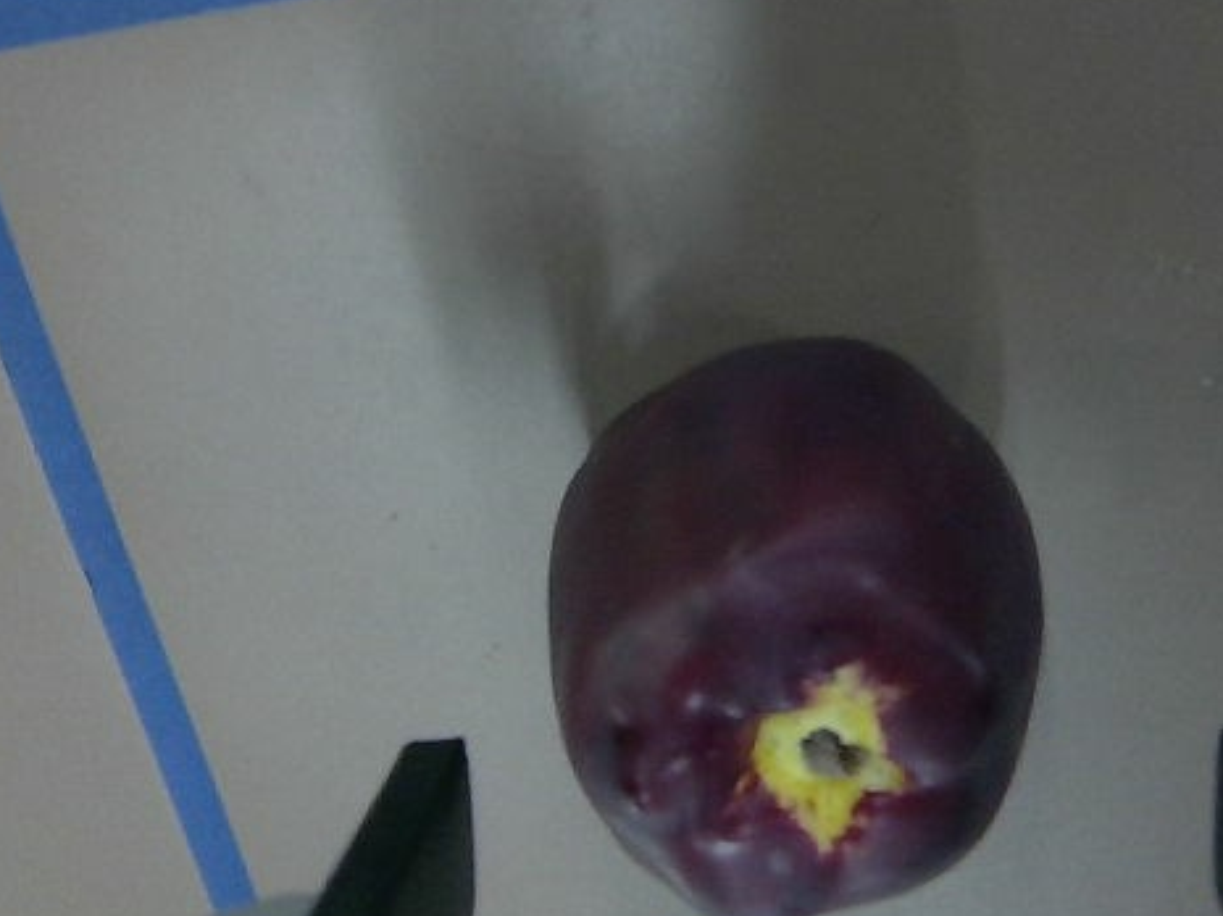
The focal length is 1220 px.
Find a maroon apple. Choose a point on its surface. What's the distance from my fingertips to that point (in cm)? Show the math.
Where the fingertips would meet: pixel (835, 761), depth: about 16.0 cm
Maroon apple: pixel (795, 601), depth: about 13.4 cm
Forward = object depth - fingertip depth = 13.4 - 16.0 = -2.6 cm
Right of the fingertips: about -0.6 cm
Down from the fingertips: about -2.7 cm
Straight-line distance = sqrt(forward^2 + right^2 + down^2) = sqrt((-2.6)^2 + (-0.6)^2 + (-2.7)^2) = 3.8 cm
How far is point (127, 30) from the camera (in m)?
0.171
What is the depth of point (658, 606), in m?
0.137
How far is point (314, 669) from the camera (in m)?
0.207
